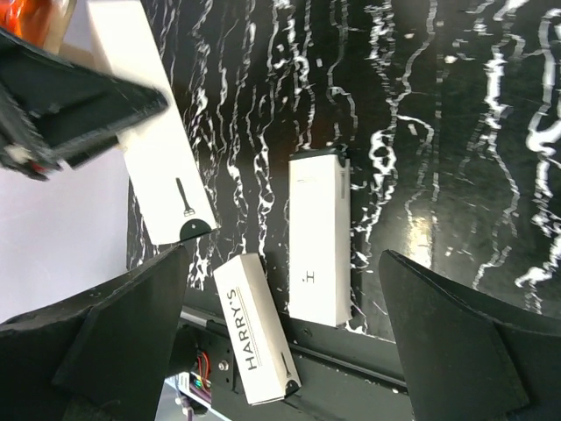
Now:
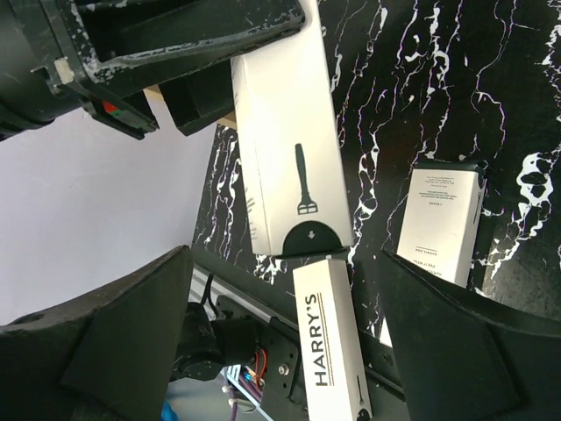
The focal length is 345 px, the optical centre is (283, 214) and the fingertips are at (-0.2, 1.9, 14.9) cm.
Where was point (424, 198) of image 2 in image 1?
[301, 184]
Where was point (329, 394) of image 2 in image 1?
[259, 374]
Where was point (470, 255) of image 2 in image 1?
[347, 225]
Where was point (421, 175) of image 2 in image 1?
[296, 165]
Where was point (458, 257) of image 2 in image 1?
[334, 229]
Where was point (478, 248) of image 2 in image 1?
[353, 218]
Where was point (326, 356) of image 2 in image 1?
[252, 342]
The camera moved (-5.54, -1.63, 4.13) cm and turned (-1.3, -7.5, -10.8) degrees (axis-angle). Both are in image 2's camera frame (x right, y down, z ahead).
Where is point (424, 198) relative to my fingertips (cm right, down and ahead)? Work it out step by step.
Same point in image 1: (301, 184)
Lens distortion: small
Without the rotation = (301, 184) rotated by (1.3, 7.5, 10.8) degrees = (353, 184)
Parallax in x = 353 - 424 = -71 px
Pixels from centre = 353 - 283 = 70 px
Depth = (focal length * move right - pixels from centre * move ahead) / parallax = (345 * (-5.54) - 70 * 4.13) / (-71) = (-1911.3 - 289.1) / (-71) = -2200.4 / (-71) = 31.0 cm
Right of the camera = (x - centre x) * depth / focal length = (424 - 283) * 31.0 / 345 = 12.7 cm
Down from the camera = (y - centre y) * depth / focal length = (198 - 214) * 31.0 / 345 = -1.4 cm
Offset = (right, down, depth) - fingertips = (12.7, -1.4, 31.0) - (-0.2, 1.9, 14.9) = (12.9, -3.3, 16.1) cm
Between the fingers? no
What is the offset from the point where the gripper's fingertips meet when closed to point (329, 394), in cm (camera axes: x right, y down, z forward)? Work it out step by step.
Same point in image 1: (259, 374)
Lens distortion: small
Without the rotation = (259, 374) rotated by (1.3, 7.5, 10.8) degrees = (276, 361)
Parallax in x = 276 - 329 = -53 px
Pixels from centre = 276 - 283 = -7 px
Depth = (focal length * move right - pixels from centre * move ahead) / parallax = (345 * (-5.54) - (-7) * 4.13) / (-53) = (-1911.3 - (-28.91)) / (-53) = -1882.39 / (-53) = 35.5 cm
Right of the camera ≈ 4.7 cm
Down from the camera ≈ 18.7 cm
Offset = (right, down, depth) - fingertips = (4.7, 18.7, 35.5) - (-0.2, 1.9, 14.9) = (4.9, 16.8, 20.6) cm
Between the fingers? no
